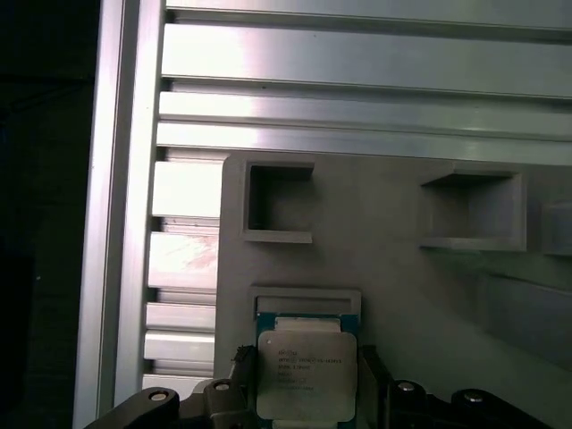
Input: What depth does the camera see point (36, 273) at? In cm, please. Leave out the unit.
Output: 103.0
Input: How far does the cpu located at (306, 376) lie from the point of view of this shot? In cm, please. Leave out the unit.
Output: 15.0
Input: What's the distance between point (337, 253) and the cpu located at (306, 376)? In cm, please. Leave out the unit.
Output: 6.7
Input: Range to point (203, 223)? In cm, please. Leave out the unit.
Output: 20.0
